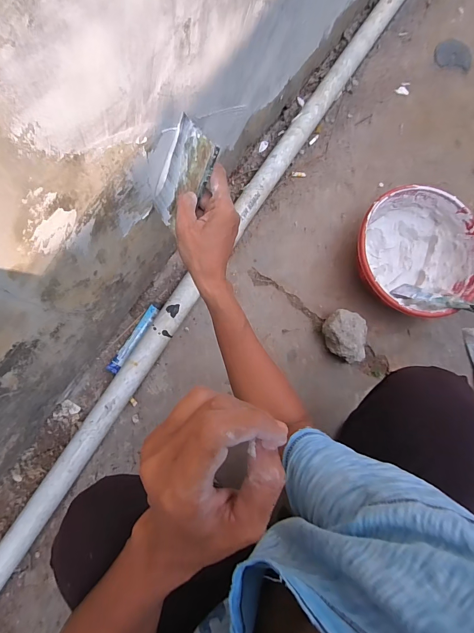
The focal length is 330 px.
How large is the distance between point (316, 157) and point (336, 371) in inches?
19.20

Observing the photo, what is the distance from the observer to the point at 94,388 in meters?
0.629

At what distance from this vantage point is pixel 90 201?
0.327 m

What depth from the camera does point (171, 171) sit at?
0.407 metres

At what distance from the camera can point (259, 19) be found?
1.383 ft

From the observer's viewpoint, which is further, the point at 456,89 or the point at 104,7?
the point at 456,89

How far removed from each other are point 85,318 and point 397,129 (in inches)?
32.57

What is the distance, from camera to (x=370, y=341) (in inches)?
28.07

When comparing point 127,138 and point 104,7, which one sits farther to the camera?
point 127,138

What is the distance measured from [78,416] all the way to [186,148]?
0.518 m

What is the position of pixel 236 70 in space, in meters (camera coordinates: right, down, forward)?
(-0.003, -0.321, 0.446)

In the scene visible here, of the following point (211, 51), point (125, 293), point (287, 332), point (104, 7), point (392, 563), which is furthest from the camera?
point (287, 332)

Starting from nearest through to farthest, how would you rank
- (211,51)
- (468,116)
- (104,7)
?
(104,7)
(211,51)
(468,116)

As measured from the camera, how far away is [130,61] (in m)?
0.270

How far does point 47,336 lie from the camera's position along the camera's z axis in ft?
1.342

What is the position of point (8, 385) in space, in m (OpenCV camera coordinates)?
(-0.290, 0.089, 0.397)

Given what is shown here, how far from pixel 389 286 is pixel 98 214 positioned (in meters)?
0.622

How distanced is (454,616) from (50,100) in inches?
15.40

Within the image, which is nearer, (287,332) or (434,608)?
(434,608)

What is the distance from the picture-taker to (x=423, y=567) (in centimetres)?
18.8

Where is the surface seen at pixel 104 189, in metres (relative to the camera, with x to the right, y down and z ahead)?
(-0.138, -0.130, 0.339)

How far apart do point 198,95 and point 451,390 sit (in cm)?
44.0

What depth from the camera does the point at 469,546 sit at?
18.7 cm
